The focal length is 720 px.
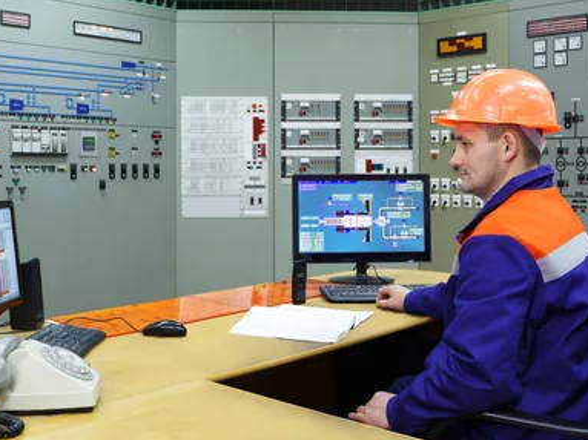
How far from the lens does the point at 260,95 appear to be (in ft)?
18.3

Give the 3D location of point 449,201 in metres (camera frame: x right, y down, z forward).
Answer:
(1.21, -0.15, 5.67)

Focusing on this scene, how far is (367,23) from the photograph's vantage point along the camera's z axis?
567 cm

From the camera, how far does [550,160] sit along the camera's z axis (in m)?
5.25

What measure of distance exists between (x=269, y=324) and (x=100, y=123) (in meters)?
3.43

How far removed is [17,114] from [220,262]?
6.15 ft

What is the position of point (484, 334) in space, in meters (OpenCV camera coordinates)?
(0.39, 0.24, 1.49)

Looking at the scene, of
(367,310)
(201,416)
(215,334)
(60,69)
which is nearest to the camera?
(201,416)

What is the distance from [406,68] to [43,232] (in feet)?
10.00

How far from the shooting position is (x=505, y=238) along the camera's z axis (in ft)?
5.05

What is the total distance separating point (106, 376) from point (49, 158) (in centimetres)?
358

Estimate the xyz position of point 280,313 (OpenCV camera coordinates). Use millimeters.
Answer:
(-45, 304, 2337)

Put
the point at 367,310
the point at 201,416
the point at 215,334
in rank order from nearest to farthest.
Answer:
the point at 201,416
the point at 215,334
the point at 367,310

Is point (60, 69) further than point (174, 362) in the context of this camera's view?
Yes

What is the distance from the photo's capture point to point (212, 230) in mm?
5632

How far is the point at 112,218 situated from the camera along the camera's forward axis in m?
5.29

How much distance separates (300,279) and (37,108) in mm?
3027

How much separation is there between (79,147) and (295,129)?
165 centimetres

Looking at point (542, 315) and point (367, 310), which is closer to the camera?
point (542, 315)

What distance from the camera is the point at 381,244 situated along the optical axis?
3028 millimetres

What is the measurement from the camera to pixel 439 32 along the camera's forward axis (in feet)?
18.6

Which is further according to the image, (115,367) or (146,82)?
(146,82)

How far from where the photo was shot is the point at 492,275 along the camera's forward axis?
152 cm
